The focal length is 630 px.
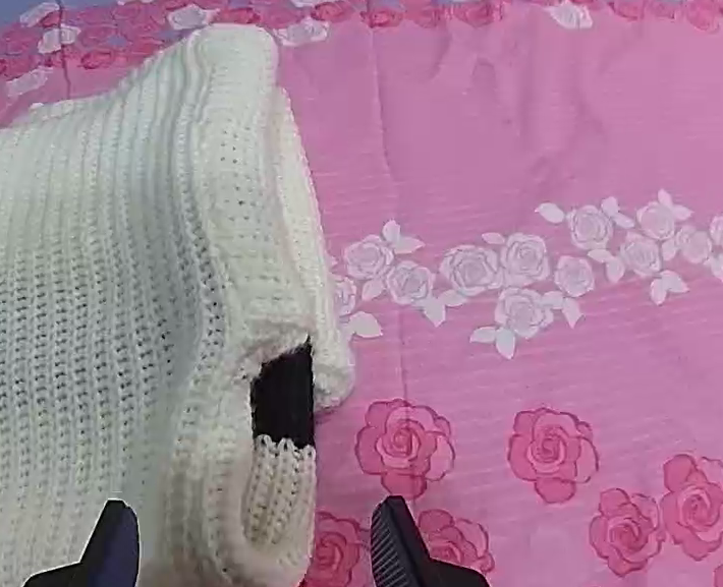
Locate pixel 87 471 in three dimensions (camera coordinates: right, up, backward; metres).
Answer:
(-0.085, -0.055, -0.178)

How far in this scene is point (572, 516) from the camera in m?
0.21

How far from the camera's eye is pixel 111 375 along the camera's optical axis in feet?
0.62

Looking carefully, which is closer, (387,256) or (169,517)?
(169,517)

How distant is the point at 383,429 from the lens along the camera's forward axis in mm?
231

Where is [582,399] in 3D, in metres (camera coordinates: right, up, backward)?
(0.088, -0.039, -0.237)

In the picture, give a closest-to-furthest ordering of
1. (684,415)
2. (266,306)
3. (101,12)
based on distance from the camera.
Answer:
(266,306) → (684,415) → (101,12)

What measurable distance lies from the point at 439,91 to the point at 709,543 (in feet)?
0.89

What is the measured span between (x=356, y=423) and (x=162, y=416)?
0.08 metres

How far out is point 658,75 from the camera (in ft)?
1.21

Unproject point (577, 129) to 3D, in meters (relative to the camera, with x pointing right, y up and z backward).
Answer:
(0.122, 0.092, -0.331)

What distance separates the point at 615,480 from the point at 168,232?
183mm

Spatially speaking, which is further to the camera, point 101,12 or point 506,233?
point 101,12

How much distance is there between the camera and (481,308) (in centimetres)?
26.2

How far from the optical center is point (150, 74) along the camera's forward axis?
0.891 feet

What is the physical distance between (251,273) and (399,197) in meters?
0.13

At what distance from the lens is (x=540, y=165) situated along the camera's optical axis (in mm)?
313

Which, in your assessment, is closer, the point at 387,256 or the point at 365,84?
the point at 387,256

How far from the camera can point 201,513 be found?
15.4 cm

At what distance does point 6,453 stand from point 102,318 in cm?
5.7

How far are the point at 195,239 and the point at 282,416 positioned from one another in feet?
0.20

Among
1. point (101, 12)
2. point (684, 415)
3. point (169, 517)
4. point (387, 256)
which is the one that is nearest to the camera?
point (169, 517)

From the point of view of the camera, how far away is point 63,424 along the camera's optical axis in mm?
186
